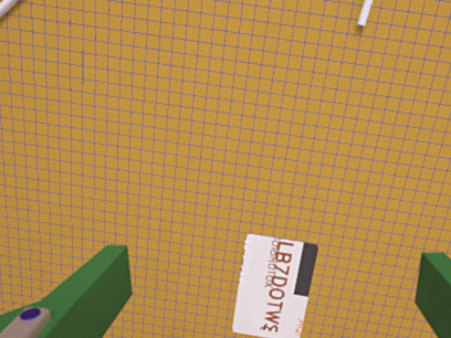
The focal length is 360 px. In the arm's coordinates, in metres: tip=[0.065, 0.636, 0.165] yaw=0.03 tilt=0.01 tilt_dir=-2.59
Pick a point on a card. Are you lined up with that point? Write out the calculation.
Card: at (274, 287)
Spot straight below the gripper: (274, 187)
Error right in the picture ≈ 0.002 m
Error up in the picture ≈ -0.079 m
Picture right, in the arm's axes = (cos(yaw), sin(yaw)) = (cos(0.03), sin(0.03)) = (1.000, 0.030)
Picture up, in the arm's axes = (-sin(yaw), cos(yaw)) = (-0.030, 1.000)
Move = error right × picture right + error up × picture up = 0.002 × (1.000, 0.030) + (-0.079) × (-0.030, 1.000) = (0.004, -0.079) m
Target = tip + move = (0.065, 0.636) + (0.004, -0.079) = (0.069, 0.557) m
Length of the move = √(0.004² + (-0.079)²) = 0.079 m
Lined up (within 0.02 m)? 0.079 ≥ 0.02, so no
